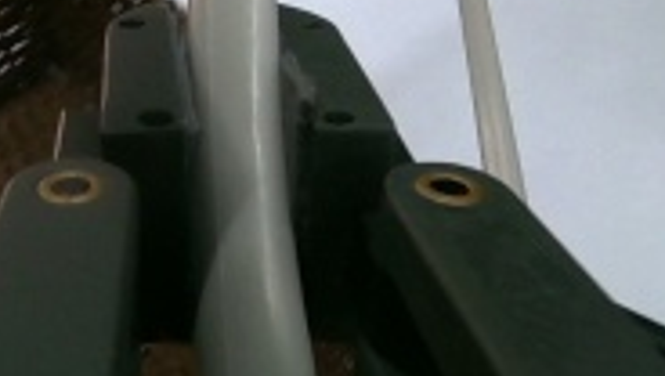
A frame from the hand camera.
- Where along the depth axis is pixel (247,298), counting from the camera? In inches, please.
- Somewhere near 3.2 inches.
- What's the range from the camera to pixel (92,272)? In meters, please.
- 0.066 meters, roughly.
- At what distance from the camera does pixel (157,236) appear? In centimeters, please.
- I'd say 8.7 centimeters.
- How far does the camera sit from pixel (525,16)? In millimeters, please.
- Estimated at 486 millimeters.
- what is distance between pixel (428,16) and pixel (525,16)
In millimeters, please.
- It's about 56 millimeters.
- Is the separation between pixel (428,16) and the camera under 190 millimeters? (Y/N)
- N
